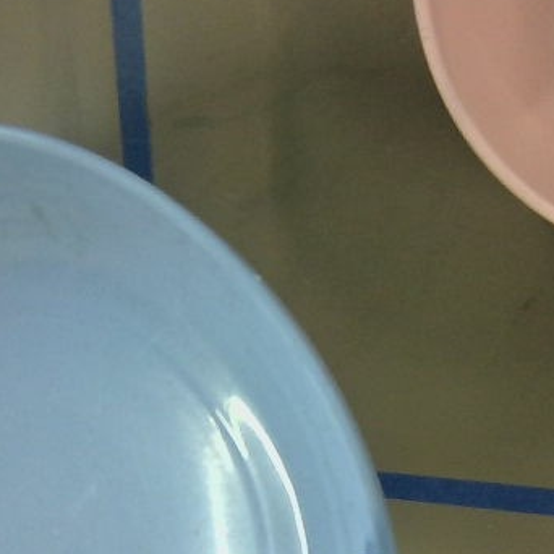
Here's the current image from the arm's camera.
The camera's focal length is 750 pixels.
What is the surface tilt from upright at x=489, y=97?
29°

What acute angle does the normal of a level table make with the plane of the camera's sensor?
70°

